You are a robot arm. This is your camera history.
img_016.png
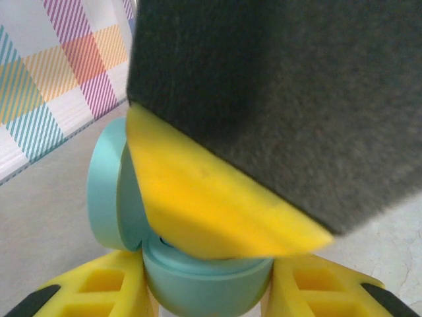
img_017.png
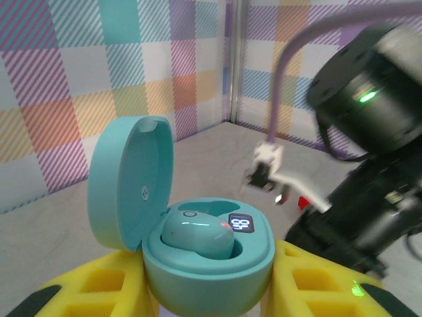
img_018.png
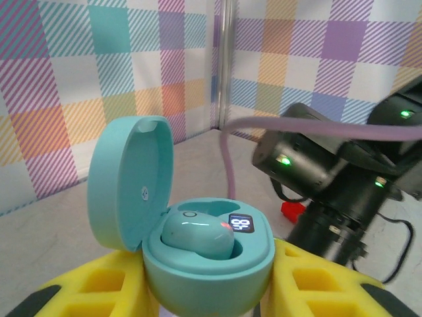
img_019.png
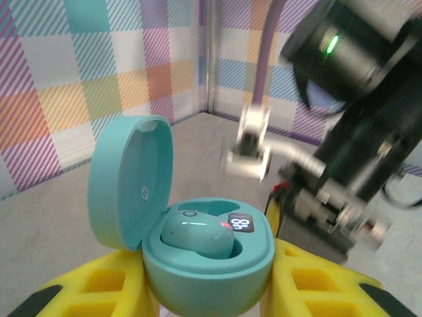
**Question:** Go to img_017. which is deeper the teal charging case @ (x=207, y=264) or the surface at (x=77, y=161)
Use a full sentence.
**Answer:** In terms of distance to the camera, between the teal charging case @ (x=207, y=264) and the surface at (x=77, y=161) the larger belongs to the surface at (x=77, y=161).

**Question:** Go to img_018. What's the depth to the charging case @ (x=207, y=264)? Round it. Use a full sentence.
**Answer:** The depth of the charging case @ (x=207, y=264) is 0.06m.

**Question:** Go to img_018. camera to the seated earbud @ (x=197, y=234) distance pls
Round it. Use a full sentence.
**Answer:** The camera is separated from the seated earbud @ (x=197, y=234) by 0.07m.

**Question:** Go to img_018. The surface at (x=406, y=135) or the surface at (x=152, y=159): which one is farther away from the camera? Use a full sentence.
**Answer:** Comparing the surface at (x=406, y=135) with the surface at (x=152, y=159), the object at greater depth is the surface at (x=406, y=135).

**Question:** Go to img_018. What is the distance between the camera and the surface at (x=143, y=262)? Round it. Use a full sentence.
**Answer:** The scene depth at the surface at (x=143, y=262) is 0.07m.

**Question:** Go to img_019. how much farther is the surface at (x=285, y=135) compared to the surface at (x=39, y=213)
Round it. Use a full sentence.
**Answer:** Relative to the camera, the surface at (x=285, y=135) is deeper than the surface at (x=39, y=213) by 0.37m.

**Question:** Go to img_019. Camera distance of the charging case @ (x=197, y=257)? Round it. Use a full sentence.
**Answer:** The depth of the charging case @ (x=197, y=257) is 0.06m.

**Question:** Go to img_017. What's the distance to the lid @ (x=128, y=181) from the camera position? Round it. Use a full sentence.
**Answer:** The camera is separated from the lid @ (x=128, y=181) by 0.08m.

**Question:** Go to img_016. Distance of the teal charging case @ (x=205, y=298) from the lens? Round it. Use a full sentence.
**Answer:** From where the picture was taken, the teal charging case @ (x=205, y=298) is about 0.06m away.

